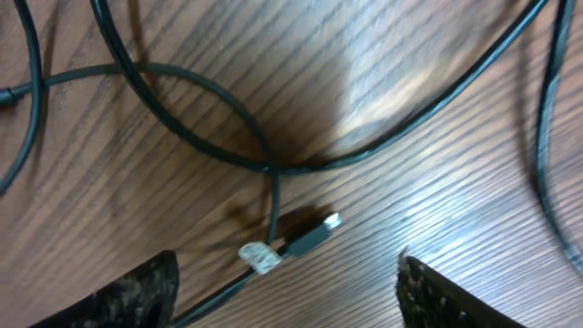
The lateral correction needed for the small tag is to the left.
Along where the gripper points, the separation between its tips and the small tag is 4cm.
